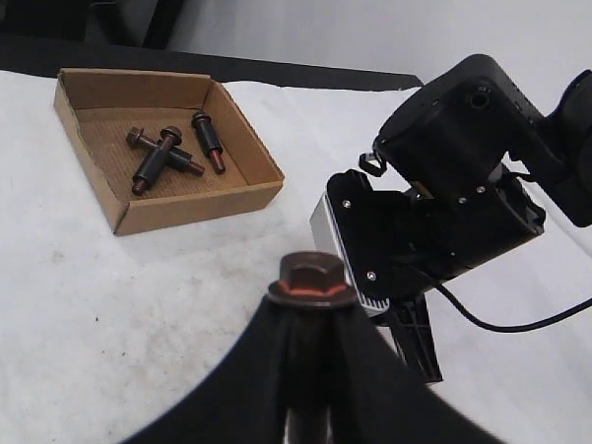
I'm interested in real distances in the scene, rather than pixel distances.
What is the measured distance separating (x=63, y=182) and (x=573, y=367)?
552 mm

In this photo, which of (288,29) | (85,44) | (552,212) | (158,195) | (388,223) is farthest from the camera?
(288,29)

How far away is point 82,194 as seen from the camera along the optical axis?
1.280ft

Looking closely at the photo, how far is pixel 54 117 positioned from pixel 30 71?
0.06 meters

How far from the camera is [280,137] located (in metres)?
0.57

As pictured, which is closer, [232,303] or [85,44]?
[232,303]

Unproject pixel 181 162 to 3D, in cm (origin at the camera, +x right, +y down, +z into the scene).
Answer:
(-10.5, -5.4, 44.5)

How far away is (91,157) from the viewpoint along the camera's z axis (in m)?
0.38

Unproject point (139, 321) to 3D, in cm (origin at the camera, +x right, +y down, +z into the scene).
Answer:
(-10.9, 6.9, 34.7)

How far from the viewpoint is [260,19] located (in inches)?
45.63

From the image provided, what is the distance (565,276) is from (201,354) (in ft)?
1.77

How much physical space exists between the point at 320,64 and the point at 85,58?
64.4cm

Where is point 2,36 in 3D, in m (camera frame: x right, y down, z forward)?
(-0.280, -0.177, 0.461)

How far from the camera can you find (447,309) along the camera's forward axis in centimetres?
51.4

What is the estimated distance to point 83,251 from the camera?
14.18 inches

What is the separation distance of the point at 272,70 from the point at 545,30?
0.40 metres

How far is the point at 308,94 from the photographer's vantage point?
664 mm

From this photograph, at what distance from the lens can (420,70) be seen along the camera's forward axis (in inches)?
34.45

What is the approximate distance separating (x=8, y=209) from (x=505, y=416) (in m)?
0.45

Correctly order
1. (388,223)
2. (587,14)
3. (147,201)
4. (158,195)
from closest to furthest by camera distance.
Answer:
(388,223)
(147,201)
(158,195)
(587,14)

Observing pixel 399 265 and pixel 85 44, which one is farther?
pixel 85 44

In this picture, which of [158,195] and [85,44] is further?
[85,44]

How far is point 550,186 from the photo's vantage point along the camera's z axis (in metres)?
0.25
